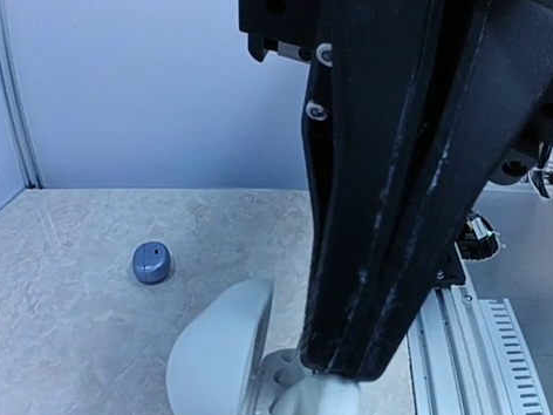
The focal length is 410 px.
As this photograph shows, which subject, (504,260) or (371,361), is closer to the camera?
(371,361)

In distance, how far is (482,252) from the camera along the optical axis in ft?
1.627

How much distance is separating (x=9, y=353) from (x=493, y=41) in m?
0.500

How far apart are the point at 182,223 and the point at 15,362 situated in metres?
0.309

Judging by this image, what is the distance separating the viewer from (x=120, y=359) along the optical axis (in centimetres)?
37.7

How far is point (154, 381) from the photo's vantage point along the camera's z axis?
35.3cm

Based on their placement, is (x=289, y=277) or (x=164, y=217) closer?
(x=289, y=277)

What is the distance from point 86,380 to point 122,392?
0.044m

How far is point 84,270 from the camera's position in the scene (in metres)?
0.510

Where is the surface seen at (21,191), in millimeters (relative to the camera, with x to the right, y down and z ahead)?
(-548, -42, 777)

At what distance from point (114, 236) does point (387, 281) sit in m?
0.580

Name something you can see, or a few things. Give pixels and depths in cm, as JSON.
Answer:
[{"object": "metal rail", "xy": [483, 388], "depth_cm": 31.7}, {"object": "speckled table", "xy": [50, 341], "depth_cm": 39.6}]

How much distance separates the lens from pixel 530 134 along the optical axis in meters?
0.101

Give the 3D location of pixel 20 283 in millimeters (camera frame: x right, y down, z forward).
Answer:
(-352, 97, 487)

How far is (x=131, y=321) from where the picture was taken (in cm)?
42.5

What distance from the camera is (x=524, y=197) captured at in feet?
2.029

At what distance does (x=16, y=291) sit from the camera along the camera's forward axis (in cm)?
47.4

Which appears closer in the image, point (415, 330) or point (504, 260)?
point (415, 330)
